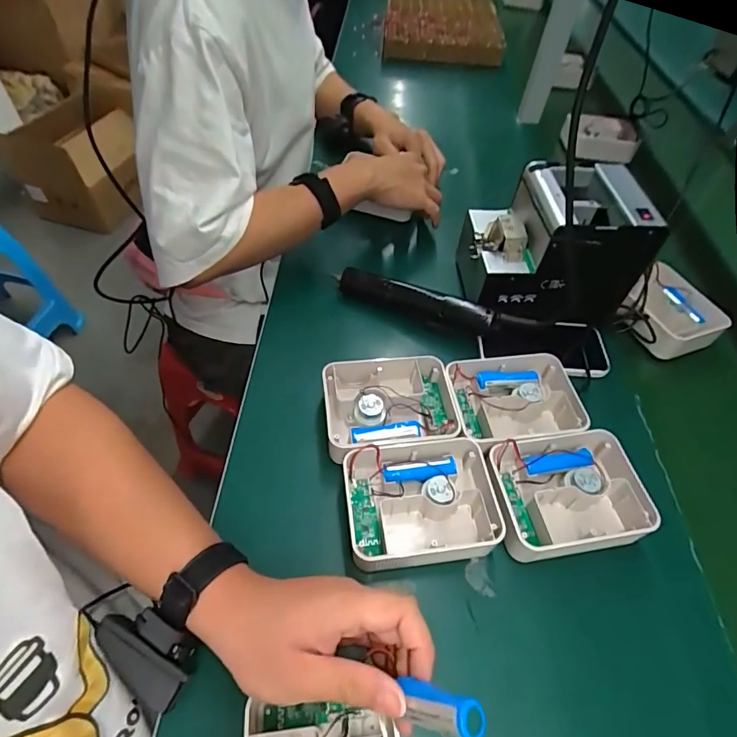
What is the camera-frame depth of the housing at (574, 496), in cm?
41.8
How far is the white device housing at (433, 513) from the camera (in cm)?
40.7
